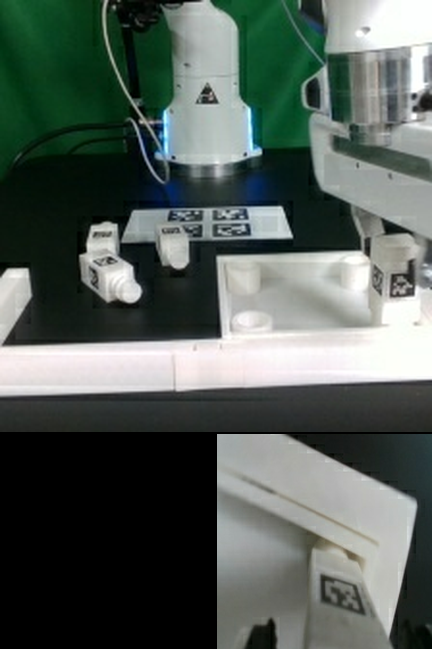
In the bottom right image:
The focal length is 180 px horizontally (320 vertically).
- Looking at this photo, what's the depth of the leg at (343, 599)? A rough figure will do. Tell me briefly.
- Roughly 0.08 m.
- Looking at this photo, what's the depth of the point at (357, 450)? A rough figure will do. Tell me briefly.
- Roughly 0.14 m.
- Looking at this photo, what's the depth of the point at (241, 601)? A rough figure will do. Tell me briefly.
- Roughly 0.15 m.
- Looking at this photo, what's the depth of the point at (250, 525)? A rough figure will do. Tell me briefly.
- Roughly 0.14 m.
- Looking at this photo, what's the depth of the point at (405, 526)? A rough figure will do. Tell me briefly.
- Roughly 0.12 m.
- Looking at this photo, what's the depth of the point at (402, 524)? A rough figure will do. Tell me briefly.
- Roughly 0.12 m.
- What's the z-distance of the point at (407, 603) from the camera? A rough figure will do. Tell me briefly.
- Somewhere near 0.16 m.
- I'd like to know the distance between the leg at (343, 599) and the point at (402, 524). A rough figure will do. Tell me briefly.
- About 0.06 m.
